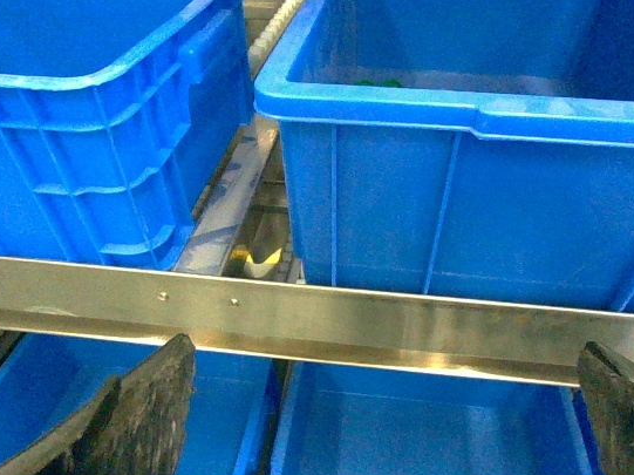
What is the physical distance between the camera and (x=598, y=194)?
0.259 metres

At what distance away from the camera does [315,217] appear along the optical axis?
12.17 inches

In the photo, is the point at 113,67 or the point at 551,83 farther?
the point at 551,83

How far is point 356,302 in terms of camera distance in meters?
0.311

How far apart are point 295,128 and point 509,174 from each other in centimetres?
12.3

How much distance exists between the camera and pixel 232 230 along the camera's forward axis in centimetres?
40.5

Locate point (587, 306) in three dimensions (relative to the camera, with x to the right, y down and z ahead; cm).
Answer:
(19.7, 5.0, 32.7)

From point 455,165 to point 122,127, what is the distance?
0.209 m

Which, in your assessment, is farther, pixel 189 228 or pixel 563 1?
pixel 563 1

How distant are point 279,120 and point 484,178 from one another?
120 mm

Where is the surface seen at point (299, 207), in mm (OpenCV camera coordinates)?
(-11, -20, 306)

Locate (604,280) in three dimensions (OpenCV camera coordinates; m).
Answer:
(0.196, 0.030, 0.308)

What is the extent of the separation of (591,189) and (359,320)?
166 millimetres

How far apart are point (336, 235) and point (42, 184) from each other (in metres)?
0.203

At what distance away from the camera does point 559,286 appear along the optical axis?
318mm

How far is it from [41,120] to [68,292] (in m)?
0.132

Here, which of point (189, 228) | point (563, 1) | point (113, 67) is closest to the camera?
point (113, 67)

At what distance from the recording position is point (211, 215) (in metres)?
0.422

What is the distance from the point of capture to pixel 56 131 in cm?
29.5

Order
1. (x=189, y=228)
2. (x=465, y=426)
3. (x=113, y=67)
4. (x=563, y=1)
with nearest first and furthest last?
(x=113, y=67)
(x=189, y=228)
(x=563, y=1)
(x=465, y=426)

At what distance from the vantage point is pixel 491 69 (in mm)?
673

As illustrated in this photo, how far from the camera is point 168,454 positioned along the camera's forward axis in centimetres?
8.5
